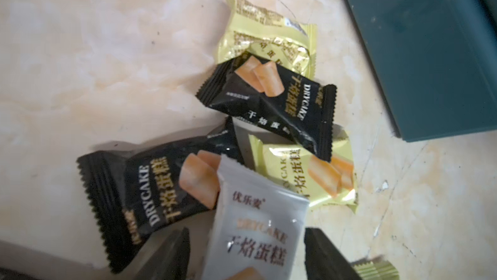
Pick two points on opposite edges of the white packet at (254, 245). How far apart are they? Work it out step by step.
Actual span ≈ 4.2 cm
Edge pixels: (211, 234), (294, 256)
Span in the image = √((294 - 211)² + (256 - 234)²) = 86 px
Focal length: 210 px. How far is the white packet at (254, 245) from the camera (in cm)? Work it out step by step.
Depth = focal length × actual span / span in the image = 210 × 4.2 / 86 = 10.3 cm
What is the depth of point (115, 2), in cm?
13.9
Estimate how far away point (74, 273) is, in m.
0.104
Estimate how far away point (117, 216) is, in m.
0.101
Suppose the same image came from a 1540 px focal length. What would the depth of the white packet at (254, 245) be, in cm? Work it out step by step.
Depth = focal length × actual span / span in the image = 1540 × 4.2 / 86 = 75.2 cm
